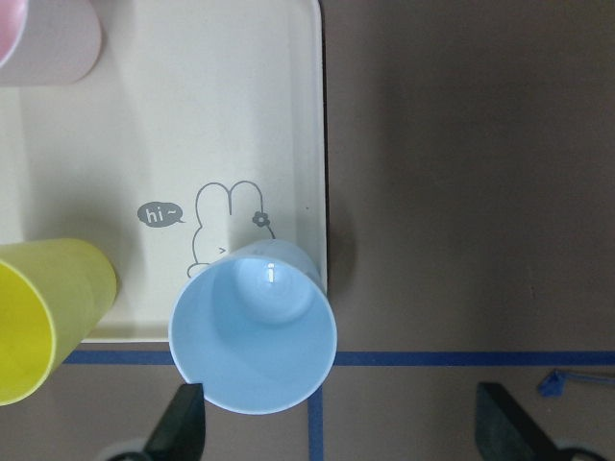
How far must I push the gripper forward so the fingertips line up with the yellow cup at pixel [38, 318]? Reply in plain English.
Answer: Moving straight along its axis, the tool tip reaches the level of the yellow cup at pixel [38, 318] after 0.107 m.
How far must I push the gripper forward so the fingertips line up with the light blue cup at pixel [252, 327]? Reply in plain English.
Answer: Moving straight along its axis, the tool tip reaches the level of the light blue cup at pixel [252, 327] after 0.104 m.
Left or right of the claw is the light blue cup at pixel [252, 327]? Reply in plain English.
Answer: Relative to my fingers, the light blue cup at pixel [252, 327] is on my left.
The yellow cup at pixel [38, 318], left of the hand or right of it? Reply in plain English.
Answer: Aligning the TCP with the yellow cup at pixel [38, 318] requires a shift to the left.
